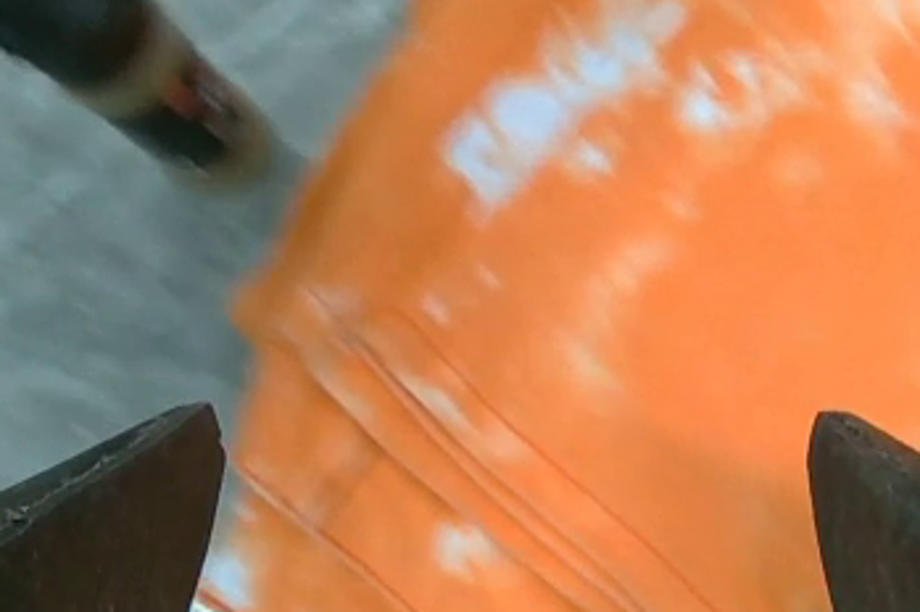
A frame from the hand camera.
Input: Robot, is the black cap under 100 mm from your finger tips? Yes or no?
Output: No
